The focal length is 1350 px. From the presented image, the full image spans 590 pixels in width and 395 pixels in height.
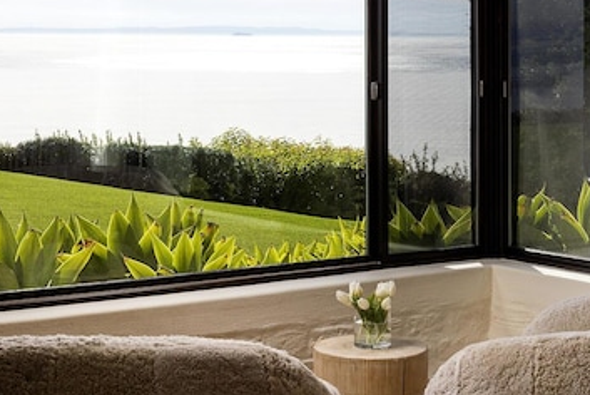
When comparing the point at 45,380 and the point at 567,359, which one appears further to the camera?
the point at 567,359

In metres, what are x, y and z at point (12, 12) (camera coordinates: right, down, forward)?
(-1.14, -0.75, 5.47)

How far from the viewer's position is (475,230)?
6803 millimetres

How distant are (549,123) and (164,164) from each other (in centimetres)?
194

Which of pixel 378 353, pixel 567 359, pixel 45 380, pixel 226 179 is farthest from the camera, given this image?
pixel 226 179

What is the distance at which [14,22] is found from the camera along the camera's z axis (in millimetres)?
5474

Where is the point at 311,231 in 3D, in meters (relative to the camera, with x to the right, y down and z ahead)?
(0.08, 0.16, 6.35)

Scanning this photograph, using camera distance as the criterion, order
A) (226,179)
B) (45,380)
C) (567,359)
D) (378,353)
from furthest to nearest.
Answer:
(226,179) > (378,353) > (567,359) > (45,380)

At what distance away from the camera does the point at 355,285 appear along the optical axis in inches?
205

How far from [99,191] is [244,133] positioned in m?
0.76

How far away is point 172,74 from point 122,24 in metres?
0.32

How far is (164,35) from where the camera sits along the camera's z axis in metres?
5.86

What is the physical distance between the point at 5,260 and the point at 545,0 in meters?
2.86

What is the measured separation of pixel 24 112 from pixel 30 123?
0.05 metres

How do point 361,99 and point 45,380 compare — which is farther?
point 361,99

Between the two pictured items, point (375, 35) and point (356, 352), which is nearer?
point (356, 352)

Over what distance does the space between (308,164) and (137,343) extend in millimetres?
3597

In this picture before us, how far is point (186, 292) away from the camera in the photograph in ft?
19.2

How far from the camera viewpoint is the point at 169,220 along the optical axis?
5.94 meters

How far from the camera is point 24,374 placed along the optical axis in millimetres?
2611

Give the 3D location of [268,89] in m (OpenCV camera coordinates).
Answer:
(-0.12, -0.49, 6.17)

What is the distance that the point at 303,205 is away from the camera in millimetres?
6318

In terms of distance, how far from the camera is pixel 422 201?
664cm
